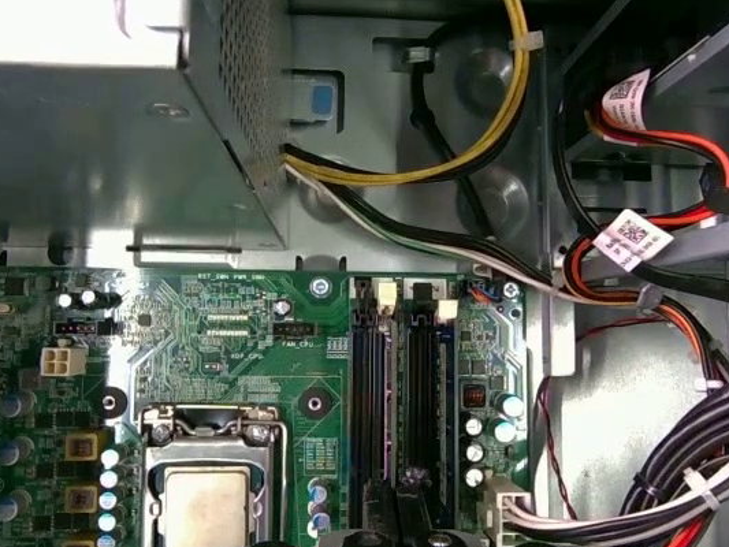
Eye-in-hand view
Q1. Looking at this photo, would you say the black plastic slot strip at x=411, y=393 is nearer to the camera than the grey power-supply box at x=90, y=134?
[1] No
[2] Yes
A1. 1

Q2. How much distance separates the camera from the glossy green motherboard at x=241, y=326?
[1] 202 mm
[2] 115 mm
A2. 1

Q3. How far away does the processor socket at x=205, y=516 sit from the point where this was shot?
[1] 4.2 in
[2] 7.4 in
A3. 2

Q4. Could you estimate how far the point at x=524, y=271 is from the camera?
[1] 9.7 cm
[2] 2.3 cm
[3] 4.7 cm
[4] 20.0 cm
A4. 4

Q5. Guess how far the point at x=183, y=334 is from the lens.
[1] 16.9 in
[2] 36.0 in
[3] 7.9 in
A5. 3

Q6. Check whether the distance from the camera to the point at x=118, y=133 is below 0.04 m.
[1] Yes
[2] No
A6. 2

